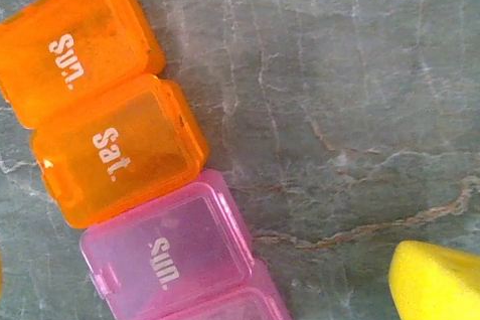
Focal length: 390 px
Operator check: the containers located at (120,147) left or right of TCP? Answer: left
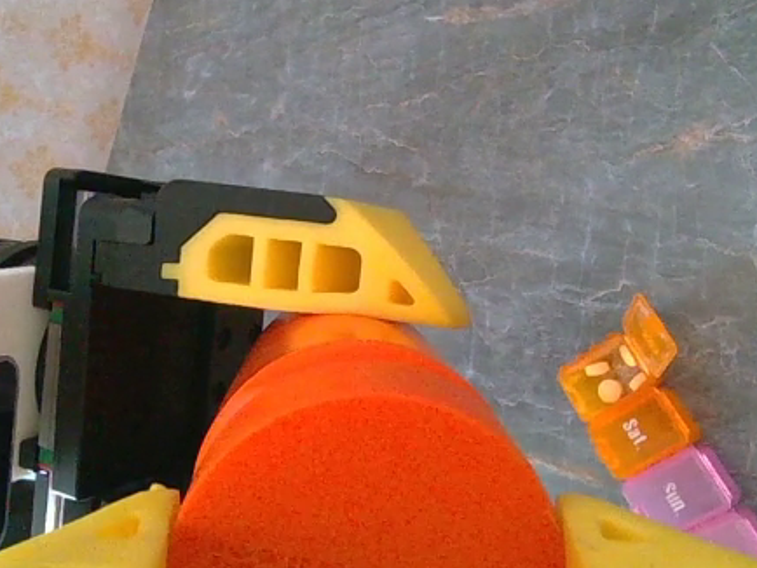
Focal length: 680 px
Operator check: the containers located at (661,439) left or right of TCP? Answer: right
